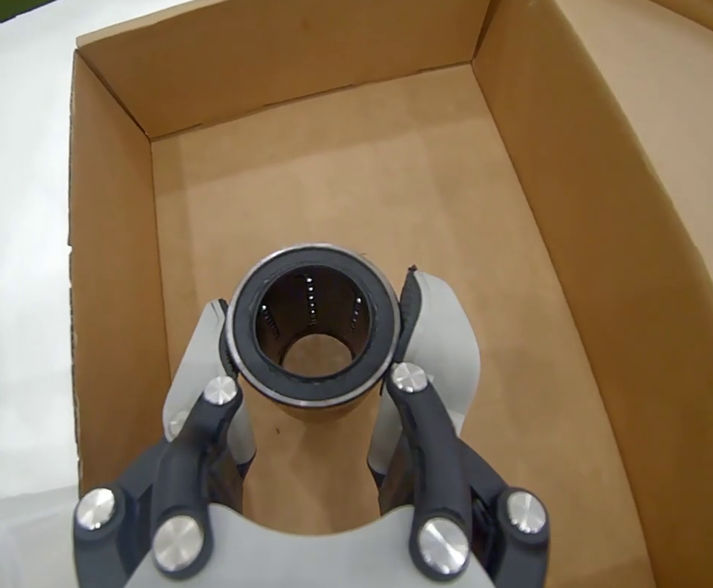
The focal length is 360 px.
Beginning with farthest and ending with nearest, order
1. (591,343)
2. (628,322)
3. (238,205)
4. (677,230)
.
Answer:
(238,205), (591,343), (628,322), (677,230)

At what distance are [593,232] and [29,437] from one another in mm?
291

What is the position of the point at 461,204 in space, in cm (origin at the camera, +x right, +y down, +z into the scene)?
(5.4, -4.7, 19.1)

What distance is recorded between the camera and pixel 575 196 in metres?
0.158

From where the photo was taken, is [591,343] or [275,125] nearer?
[591,343]

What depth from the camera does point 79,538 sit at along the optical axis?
0.058 m

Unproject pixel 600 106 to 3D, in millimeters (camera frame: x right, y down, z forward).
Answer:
(92, -71, 137)

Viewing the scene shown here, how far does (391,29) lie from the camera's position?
0.181 meters

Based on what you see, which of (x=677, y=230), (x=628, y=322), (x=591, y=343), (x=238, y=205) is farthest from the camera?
(x=238, y=205)

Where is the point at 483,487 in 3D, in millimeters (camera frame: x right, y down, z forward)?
(27, 42, 76)

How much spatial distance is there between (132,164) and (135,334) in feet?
0.311

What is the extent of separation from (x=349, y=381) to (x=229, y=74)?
0.175 m

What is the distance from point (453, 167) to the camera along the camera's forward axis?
0.196 metres

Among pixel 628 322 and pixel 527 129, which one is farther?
pixel 527 129

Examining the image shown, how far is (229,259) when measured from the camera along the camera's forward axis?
0.606ft

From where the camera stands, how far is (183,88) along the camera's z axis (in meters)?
0.180

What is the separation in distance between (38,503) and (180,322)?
11.7cm

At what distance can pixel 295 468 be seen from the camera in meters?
0.158

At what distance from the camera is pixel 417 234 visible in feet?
0.613

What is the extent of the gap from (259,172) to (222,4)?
0.254ft

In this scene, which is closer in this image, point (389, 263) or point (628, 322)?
point (628, 322)

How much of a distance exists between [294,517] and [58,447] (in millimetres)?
128

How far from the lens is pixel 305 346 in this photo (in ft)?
0.559
